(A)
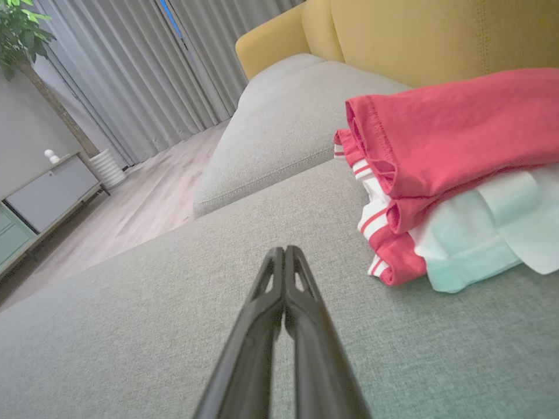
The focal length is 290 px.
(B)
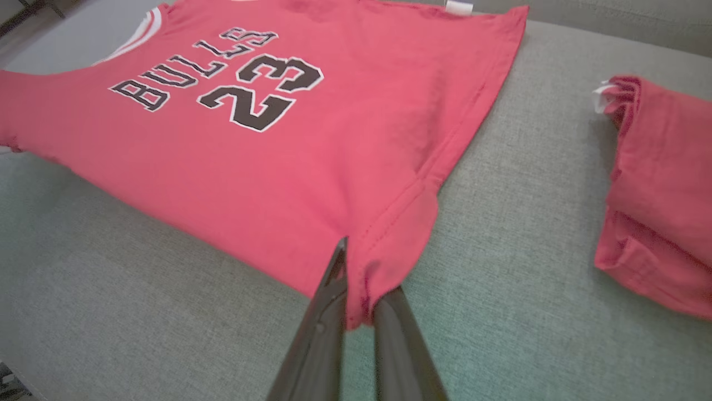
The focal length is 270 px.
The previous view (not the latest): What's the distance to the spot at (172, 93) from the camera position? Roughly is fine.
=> Estimated at 3.5 m.
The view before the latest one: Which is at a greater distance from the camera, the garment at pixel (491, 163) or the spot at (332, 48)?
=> The spot at (332, 48) is deeper.
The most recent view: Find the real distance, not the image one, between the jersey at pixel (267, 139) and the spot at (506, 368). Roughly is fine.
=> Best guess: 0.2 m.
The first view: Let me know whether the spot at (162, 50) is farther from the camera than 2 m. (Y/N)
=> Y
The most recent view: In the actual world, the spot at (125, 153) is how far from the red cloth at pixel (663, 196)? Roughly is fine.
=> Somewhere around 0.3 m.
